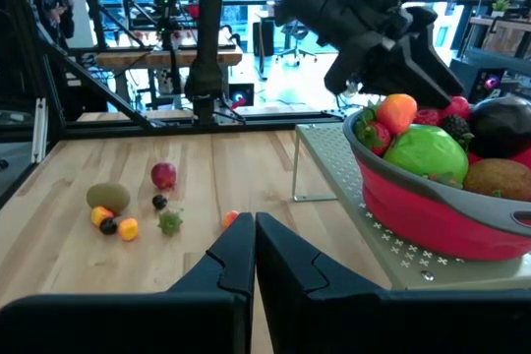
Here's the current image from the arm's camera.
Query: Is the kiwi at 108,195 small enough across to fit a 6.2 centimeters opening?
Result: Yes
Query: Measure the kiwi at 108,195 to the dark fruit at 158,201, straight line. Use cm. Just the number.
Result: 7.9
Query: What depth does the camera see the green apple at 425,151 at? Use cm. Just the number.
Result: 25.5
